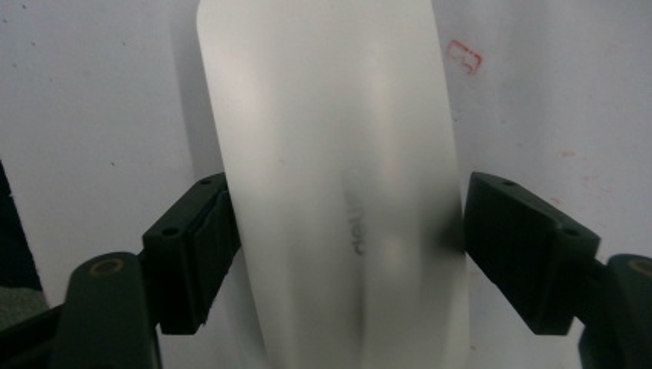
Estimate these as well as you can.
- How much more depth does the point at (597,79) have than the point at (312,329)? Answer in a sentence.
- From the viewpoint, the point at (597,79) is farther than the point at (312,329) by approximately 41mm.
- Judge whether the point at (339,191) lies more than 100mm away from the camera. (Y/N)
- N
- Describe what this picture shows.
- A smooth, pale, rounded rectangular object lies on a white surface with small red marks, between two dark gripper fingers.
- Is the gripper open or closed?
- It is open.
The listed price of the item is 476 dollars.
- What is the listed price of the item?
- 476 dollars
